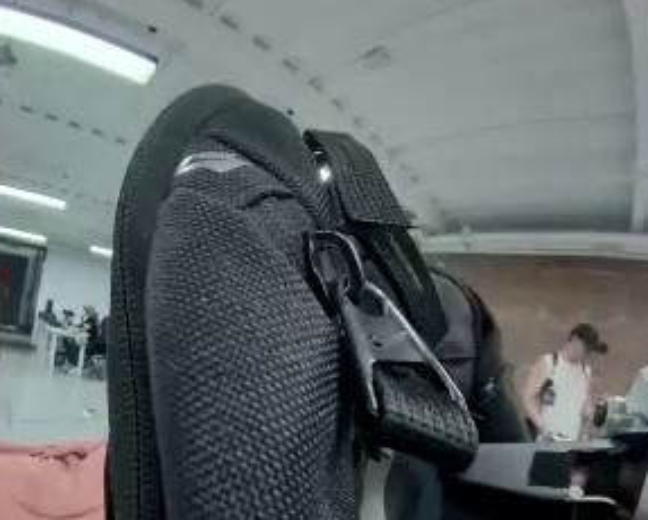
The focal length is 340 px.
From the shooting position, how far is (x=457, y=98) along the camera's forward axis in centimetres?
249.3

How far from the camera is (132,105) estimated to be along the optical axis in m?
2.730

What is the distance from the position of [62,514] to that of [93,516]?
0.161ft

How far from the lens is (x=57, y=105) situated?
2570 mm

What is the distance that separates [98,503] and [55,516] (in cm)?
7.1

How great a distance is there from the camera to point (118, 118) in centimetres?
289.5

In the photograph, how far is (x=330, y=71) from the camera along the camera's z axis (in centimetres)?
242.3

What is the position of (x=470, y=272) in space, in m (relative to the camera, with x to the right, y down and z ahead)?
(1.581, 0.079, 3.918)

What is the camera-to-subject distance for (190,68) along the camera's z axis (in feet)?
7.864

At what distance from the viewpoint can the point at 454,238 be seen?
3.732 m

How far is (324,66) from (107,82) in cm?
164.0

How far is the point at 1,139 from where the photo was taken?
287.9 centimetres

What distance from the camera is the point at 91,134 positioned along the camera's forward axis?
121.35 inches

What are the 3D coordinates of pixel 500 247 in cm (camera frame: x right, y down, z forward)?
(171.0, -18.4, 352.8)

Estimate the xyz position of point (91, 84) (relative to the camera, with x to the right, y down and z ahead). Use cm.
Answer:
(-171.1, -157.8, 241.7)
